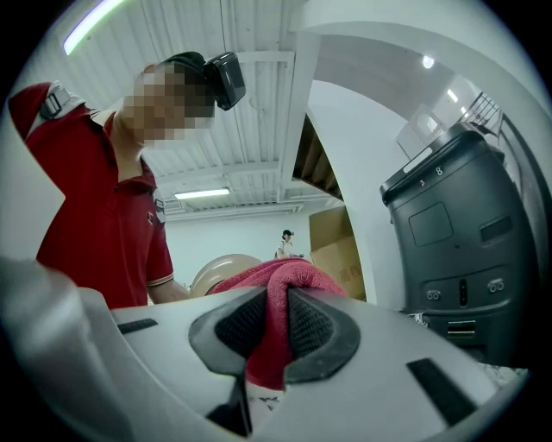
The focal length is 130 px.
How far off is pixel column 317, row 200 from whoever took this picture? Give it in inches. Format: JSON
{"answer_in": 144.7}

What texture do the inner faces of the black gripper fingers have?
A fine grid of bumps

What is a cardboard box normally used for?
It is used for storing or shipping things.

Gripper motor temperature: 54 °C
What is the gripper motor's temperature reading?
54 °C

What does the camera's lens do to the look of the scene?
Fisheye distortion with dark corners

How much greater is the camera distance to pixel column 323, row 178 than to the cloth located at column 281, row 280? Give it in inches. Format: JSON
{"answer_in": 93.8}

